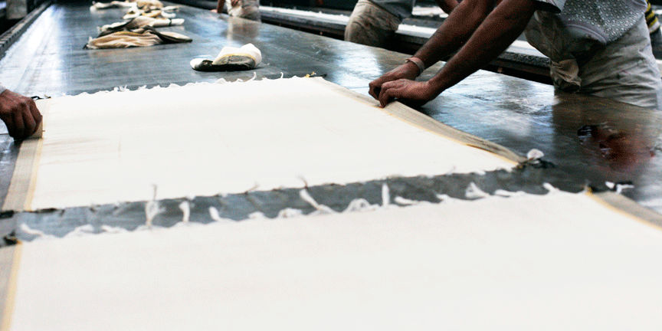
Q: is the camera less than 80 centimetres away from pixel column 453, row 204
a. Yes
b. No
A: b. No
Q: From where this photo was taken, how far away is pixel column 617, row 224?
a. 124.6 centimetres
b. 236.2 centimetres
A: a. 124.6 centimetres
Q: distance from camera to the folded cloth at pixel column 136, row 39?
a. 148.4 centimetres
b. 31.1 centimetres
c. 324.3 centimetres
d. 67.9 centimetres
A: c. 324.3 centimetres
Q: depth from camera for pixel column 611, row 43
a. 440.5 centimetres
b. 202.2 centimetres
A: b. 202.2 centimetres
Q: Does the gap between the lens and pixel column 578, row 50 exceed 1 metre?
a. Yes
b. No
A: a. Yes
